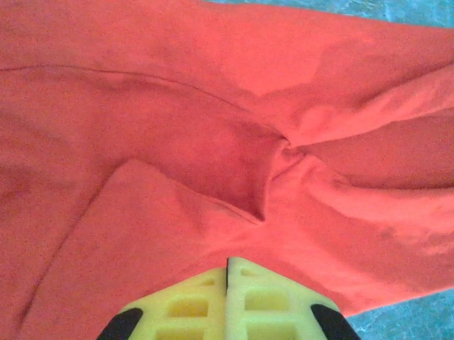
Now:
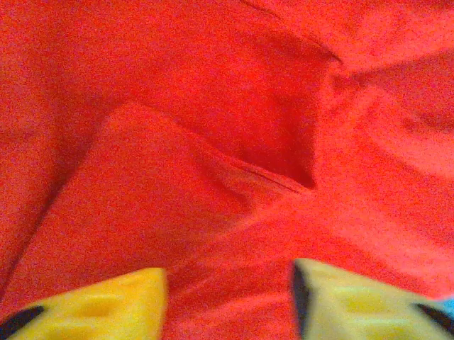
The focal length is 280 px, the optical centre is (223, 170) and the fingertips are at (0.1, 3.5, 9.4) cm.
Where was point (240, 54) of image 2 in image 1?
[220, 133]
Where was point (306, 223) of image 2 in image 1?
[260, 248]
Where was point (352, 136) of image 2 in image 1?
[296, 189]
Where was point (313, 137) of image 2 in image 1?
[265, 187]
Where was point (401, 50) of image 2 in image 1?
[331, 135]
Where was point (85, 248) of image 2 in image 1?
[93, 267]
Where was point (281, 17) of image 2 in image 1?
[249, 111]
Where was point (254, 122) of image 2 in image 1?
[226, 176]
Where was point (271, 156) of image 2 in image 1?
[235, 199]
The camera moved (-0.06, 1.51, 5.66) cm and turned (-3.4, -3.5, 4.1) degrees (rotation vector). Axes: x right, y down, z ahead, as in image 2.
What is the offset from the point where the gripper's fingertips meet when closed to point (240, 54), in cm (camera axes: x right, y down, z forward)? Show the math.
In image 1: (220, 133)
Lens distortion: small
With the camera's turn undone = (220, 133) rotated by (3.4, 3.5, -4.1) degrees = (234, 116)
Parallax in y = 116 - 54 = 62 px
Pixels from centre = 116 - 170 = -54 px
Depth = (focal length · move down - pixels from centre · move ahead) / parallax = (280 · 1.51 - (-54) · 5.66) / 62 = (422.8 - (-305.64)) / 62 = 728.44 / 62 = 11.7 cm
Right of the camera = (x - centre x) · depth / focal length = (240 - 223) · 11.7 / 280 = 0.7 cm
Down from the camera = (y - centre y) · depth / focal length = (54 - 170) · 11.7 / 280 = -4.8 cm
From the fingertips = (right, down, depth) - fingertips = (0.7, -4.8, 11.7) - (0.1, 3.5, 9.4) = (0.6, -8.3, 2.3) cm
Between the fingers? no
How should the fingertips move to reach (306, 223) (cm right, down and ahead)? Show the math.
In image 1: (260, 248)
Lens distortion: small
With the camera's turn undone = (260, 248) rotated by (3.4, 3.5, -4.1) degrees = (282, 228)
Parallax in x = 282 - 306 = -24 px
Pixels from centre = 282 - 223 = 59 px
Depth = (focal length · move right - pixels from centre · move ahead) / parallax = (280 · (-0.06) - 59 · 5.66) / (-24) = (-16.8 - 333.94) / (-24) = -350.74 / (-24) = 14.6 cm
Right of the camera = (x - centre x) · depth / focal length = (306 - 223) · 14.6 / 280 = 4.3 cm
Down from the camera = (y - centre y) · depth / focal length = (223 - 170) · 14.6 / 280 = 2.8 cm
From the fingertips = (right, down, depth) - fingertips = (4.3, 2.8, 14.6) - (0.1, 3.5, 9.4) = (4.2, -0.7, 5.2) cm
Between the fingers? no
